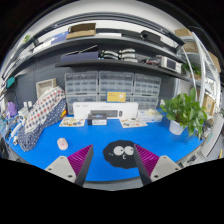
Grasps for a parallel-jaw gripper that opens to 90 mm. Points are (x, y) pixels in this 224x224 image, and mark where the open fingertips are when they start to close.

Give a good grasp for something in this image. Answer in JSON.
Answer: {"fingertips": [[56, 146], [68, 143]]}

